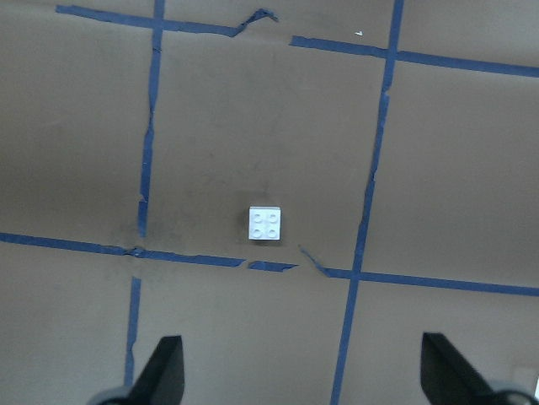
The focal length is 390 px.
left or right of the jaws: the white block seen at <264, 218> left
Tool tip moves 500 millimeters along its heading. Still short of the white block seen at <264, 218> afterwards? No
